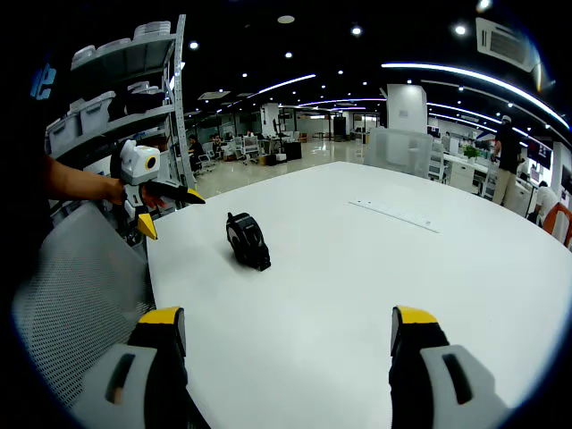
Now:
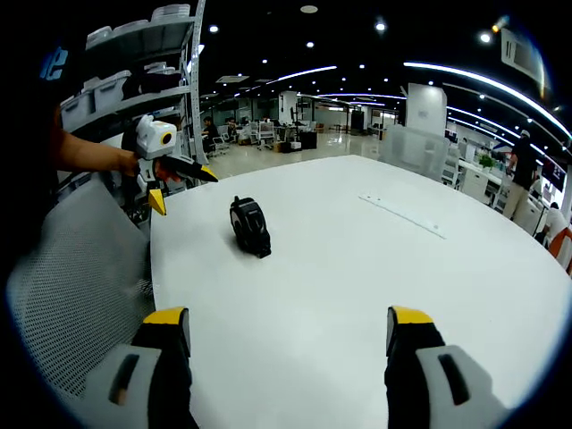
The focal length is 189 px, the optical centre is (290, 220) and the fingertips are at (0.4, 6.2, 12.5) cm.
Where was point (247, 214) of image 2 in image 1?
[244, 229]
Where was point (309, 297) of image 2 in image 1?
[312, 303]
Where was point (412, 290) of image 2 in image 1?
[413, 288]
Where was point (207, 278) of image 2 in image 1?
[210, 294]
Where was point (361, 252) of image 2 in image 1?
[359, 256]
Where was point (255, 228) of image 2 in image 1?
[253, 242]
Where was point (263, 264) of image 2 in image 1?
[263, 276]
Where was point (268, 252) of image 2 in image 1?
[268, 265]
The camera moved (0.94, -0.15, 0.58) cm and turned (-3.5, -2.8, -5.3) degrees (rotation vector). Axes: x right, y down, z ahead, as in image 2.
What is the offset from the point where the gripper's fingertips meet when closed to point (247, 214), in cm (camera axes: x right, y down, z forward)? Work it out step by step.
Match in image 1: (244, 229)
Lens distortion: small
Corrected for the turn = (244, 229) rotated by (3.5, 2.8, 5.3) degrees = (254, 214)
Shift in x = 254 − 247 = 7 px, too small to triangulate
Depth by eye ≈ 31.5 cm
Right of the camera = (x − centre x) × depth ÷ focal length = (247 − 290) × 31.5 ÷ 189 = -7.2 cm
Down from the camera = (y − centre y) × depth ÷ focal length = (214 − 220) × 31.5 ÷ 189 = -1.0 cm
Offset = (right, down, depth) − fingertips = (-7.2, -1.0, 31.5) − (0.4, 6.2, 12.5) = (-7.6, -7.2, 19.0) cm
If I closed now, would that point be between the fingertips? no
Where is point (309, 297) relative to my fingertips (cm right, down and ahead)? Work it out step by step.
Match in image 1: (312, 303)
Lens distortion: small
Corrected for the turn = (312, 303) rotated by (3.5, 2.8, 5.3) degrees = (314, 292)
Shift in x = 314 − 309 = 5 px, too small to triangulate
Depth by eye ≈ 25.8 cm
Right of the camera ≈ 2.8 cm
Down from the camera ≈ 11.1 cm
Offset = (right, down, depth) − fingertips = (2.8, 11.1, 25.8) − (0.4, 6.2, 12.5) = (2.4, 4.9, 13.3) cm
If I closed now, would that point be between the fingertips? no
